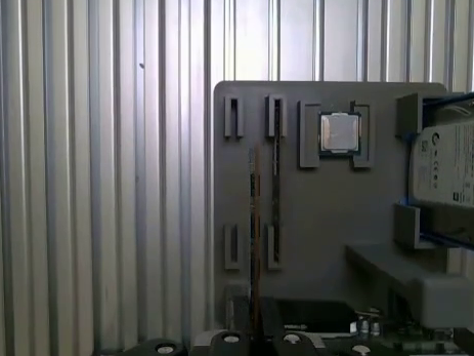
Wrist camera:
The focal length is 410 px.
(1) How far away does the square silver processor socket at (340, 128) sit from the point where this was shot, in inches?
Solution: 13.4 in
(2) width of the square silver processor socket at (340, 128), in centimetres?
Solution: 3.4 cm
